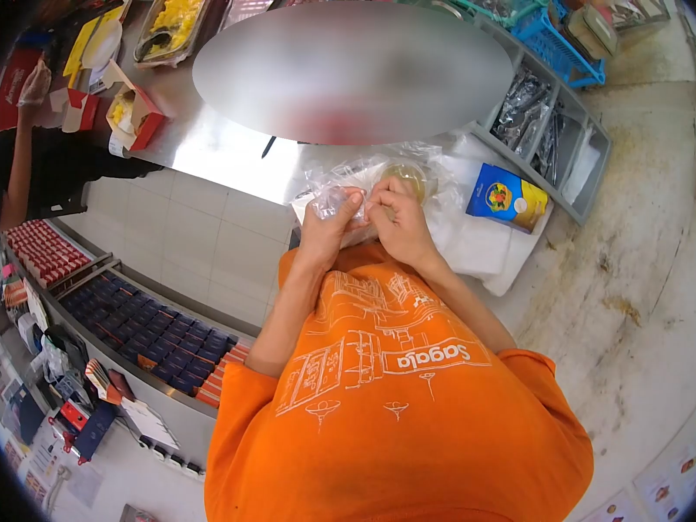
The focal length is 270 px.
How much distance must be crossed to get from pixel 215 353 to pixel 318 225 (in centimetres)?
128.9

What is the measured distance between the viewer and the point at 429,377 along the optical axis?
0.21 metres

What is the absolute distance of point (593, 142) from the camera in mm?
411

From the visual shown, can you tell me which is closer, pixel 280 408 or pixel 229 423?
pixel 280 408

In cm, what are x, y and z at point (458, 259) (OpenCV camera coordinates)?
(24.1, -0.2, 54.8)

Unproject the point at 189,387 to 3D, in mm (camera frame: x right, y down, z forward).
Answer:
(-770, 602, 1005)

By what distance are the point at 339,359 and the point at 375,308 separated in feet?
0.30

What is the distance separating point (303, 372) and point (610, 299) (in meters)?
0.62

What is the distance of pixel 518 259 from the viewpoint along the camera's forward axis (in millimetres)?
553

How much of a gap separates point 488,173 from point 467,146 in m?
0.07

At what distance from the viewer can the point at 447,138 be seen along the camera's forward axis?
0.50 meters

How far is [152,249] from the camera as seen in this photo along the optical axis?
1483 millimetres

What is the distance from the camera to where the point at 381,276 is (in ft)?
1.20

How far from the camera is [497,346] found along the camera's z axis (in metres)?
0.33

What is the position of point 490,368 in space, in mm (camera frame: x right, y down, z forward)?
(135, 104, 214)

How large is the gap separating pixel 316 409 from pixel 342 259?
296 millimetres

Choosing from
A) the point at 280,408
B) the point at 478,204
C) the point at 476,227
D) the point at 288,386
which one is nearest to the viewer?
the point at 280,408

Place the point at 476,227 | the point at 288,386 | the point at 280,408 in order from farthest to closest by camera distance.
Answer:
the point at 476,227 → the point at 288,386 → the point at 280,408

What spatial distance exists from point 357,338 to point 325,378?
52 millimetres

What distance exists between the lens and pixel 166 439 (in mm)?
996

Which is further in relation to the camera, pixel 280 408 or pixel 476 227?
pixel 476 227

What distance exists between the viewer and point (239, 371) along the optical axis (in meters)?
0.32
